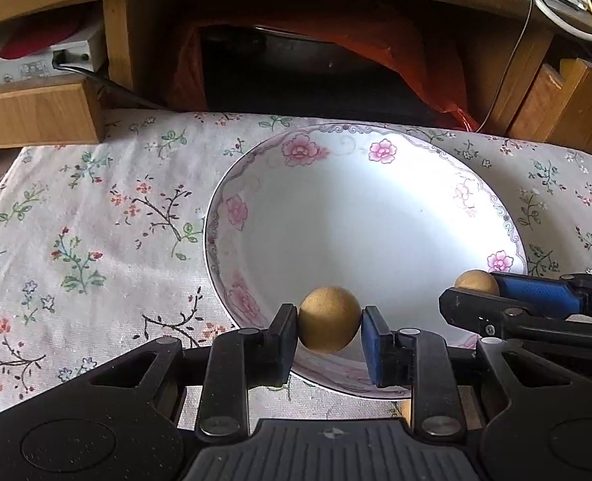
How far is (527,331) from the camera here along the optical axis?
116mm

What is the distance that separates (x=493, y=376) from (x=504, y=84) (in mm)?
433

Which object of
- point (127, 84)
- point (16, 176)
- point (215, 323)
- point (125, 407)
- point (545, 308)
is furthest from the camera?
point (127, 84)

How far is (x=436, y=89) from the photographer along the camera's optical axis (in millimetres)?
384

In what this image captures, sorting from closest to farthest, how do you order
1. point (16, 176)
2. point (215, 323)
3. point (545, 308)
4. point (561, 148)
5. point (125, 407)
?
1. point (125, 407)
2. point (545, 308)
3. point (215, 323)
4. point (16, 176)
5. point (561, 148)

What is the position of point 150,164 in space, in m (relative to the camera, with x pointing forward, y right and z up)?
(0.261, -0.109, 0.055)

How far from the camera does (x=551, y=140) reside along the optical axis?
317mm

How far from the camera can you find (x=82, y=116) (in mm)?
244

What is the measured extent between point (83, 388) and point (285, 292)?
0.140 meters

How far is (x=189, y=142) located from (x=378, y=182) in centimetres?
14.8

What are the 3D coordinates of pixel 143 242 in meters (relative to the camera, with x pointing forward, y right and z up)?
(0.219, -0.095, -0.002)

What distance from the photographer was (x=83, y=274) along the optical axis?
19.9cm

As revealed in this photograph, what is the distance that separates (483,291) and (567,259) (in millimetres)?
135

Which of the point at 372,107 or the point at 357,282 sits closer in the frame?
the point at 357,282

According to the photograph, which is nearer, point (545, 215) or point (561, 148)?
point (545, 215)

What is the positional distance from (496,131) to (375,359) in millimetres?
426

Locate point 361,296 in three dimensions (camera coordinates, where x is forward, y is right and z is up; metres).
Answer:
(0.205, 0.036, -0.031)

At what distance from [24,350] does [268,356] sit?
0.160 meters

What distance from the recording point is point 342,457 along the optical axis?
0.055 metres

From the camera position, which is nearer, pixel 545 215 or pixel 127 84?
pixel 545 215

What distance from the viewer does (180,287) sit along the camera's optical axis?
0.672 feet

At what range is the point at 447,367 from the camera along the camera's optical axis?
3.09 inches

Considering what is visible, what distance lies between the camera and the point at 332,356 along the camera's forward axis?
17.3 cm
